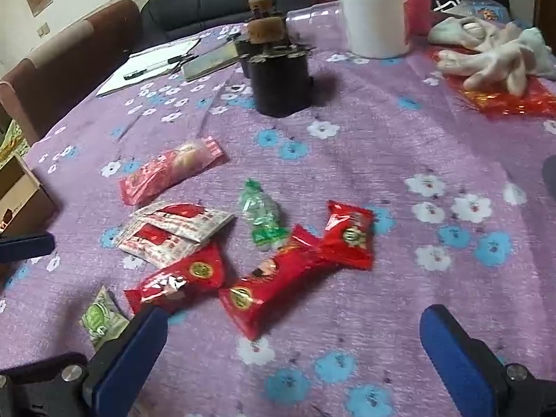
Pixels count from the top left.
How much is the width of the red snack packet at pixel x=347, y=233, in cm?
2.8 cm
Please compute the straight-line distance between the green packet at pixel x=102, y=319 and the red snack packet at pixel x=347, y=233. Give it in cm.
16.1 cm
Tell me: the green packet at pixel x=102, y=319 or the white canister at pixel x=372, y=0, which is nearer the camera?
The green packet
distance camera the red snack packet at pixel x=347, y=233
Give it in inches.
6.8 in
